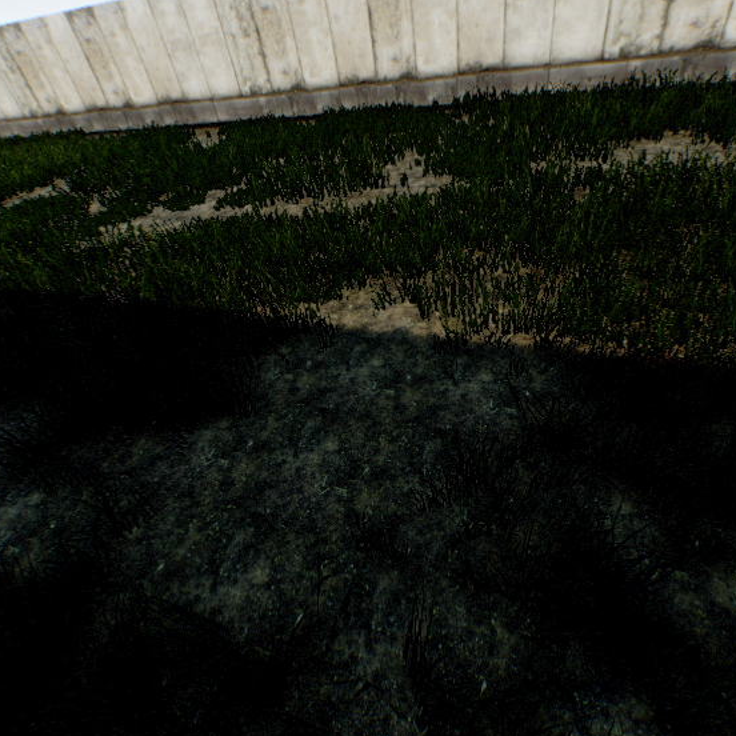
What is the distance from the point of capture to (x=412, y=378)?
3724 mm

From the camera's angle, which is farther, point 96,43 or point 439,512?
point 96,43

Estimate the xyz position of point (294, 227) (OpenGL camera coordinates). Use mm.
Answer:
(-1010, 1967, -5977)

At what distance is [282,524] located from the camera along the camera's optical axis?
112 inches

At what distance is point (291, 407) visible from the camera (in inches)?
145

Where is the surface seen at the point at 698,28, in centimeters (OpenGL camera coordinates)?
(762, 782, -924)

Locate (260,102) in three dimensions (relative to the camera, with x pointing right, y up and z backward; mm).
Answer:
(-3525, 8880, -14253)

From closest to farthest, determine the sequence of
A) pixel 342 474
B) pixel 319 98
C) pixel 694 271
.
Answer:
1. pixel 342 474
2. pixel 694 271
3. pixel 319 98

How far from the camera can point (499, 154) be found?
784cm

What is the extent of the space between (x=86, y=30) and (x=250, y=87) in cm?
633

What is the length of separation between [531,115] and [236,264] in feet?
27.0

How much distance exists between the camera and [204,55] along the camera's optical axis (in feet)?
45.9

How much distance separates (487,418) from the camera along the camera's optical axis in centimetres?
324

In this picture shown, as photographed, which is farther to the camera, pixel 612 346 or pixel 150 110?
pixel 150 110

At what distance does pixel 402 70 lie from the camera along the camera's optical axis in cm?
1209

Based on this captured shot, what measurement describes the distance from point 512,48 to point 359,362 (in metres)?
11.4

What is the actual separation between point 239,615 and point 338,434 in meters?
1.35

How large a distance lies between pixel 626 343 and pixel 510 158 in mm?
5331

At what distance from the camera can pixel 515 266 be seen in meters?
4.60

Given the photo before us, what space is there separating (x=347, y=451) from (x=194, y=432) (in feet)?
4.46

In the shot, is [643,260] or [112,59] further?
[112,59]

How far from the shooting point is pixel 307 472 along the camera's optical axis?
3137mm

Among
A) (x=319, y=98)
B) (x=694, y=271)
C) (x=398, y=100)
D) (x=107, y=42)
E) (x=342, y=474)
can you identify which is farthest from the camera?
(x=107, y=42)
